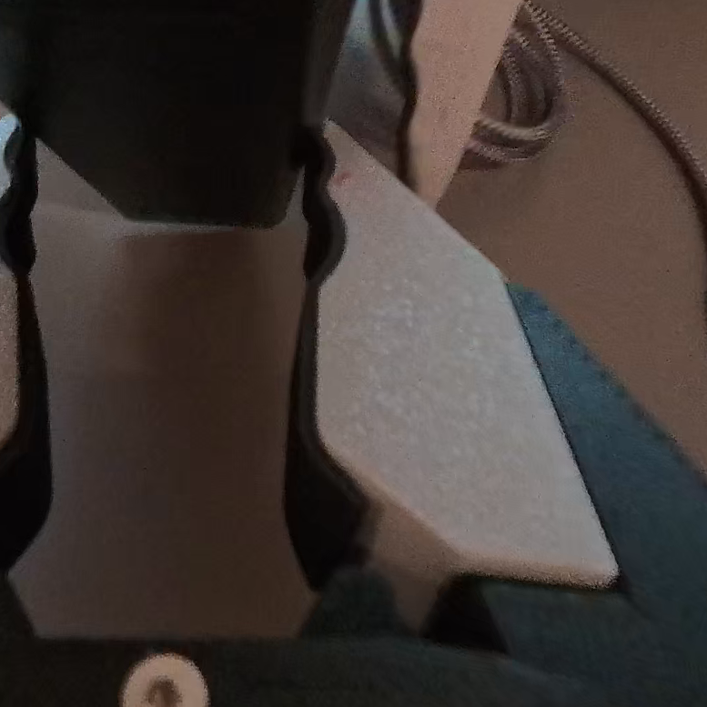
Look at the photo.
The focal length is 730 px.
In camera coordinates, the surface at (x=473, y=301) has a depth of 3.8 inches.
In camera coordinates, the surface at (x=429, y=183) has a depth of 6.7 inches.
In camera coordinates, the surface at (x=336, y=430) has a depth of 3.1 inches.
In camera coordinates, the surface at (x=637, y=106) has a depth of 9.7 inches.
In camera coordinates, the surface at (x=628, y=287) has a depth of 8.5 inches.
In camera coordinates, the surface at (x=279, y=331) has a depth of 7.9 inches.
